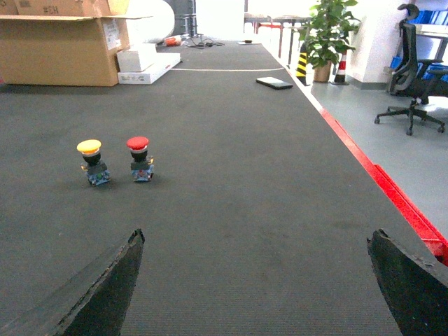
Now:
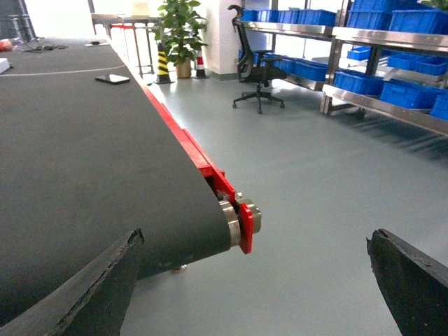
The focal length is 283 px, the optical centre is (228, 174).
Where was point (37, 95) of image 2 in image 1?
[204, 93]
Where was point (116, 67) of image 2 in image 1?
[274, 69]
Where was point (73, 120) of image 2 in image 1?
[241, 128]
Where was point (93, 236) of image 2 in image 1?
[297, 326]
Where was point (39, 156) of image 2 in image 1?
[214, 169]
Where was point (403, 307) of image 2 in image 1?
on the gripper
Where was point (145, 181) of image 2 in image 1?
[347, 243]
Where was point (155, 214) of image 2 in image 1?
[379, 314]
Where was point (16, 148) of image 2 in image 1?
[191, 154]
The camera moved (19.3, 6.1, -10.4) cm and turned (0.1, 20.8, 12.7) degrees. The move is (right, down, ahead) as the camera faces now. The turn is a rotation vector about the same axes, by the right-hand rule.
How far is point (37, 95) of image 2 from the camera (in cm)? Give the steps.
Same point in image 1: (204, 93)
Lens distortion: small
With the camera's turn undone = (204, 93) rotated by (-0.1, -20.8, -12.7) degrees = (73, 104)
Parallax in x = 73 - 37 = 36 px
Pixels from centre = 73 - 228 = -155 px
Depth = (focal length * move right - pixels from centre * move ahead) / parallax = (283 * 19.3 - (-155) * (-10.4)) / 36 = (5461.9 - 1612) / 36 = 3849.9 / 36 = 106.9 cm
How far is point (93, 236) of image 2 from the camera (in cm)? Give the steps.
Same point in image 1: (297, 326)
Lens distortion: small
With the camera's turn undone = (297, 326) rotated by (-0.1, -20.8, -12.7) degrees = (224, 313)
Parallax in x = 224 - 93 = 131 px
Pixels from centre = 224 - 228 = -4 px
Depth = (focal length * move right - pixels from centre * move ahead) / parallax = (283 * 19.3 - (-4) * (-10.4)) / 131 = (5461.9 - 41.6) / 131 = 5420.3 / 131 = 41.4 cm
